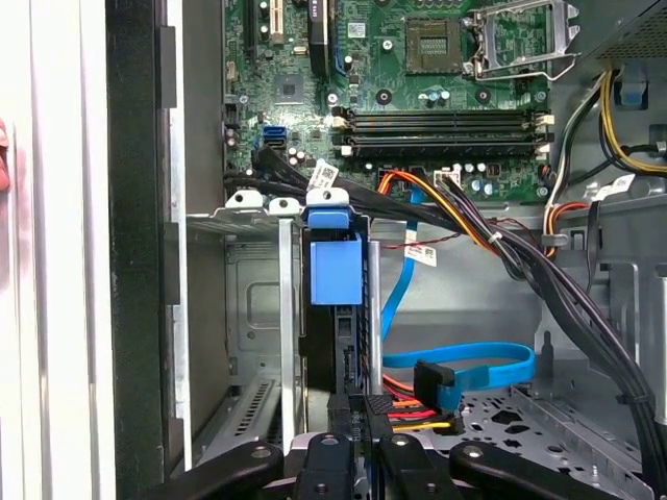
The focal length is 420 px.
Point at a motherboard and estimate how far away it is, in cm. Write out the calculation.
Pixel: (357, 85)
Edge pixels: (225, 101), (548, 101)
Apparent span = 548 - 225 = 323 px
Actual span ≈ 24.5 cm
Depth = focal length · actual span / apparent span = 420 · 24.5 / 323 = 31.9 cm
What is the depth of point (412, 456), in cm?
10.6
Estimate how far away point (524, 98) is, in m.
0.313
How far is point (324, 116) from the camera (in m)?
0.313
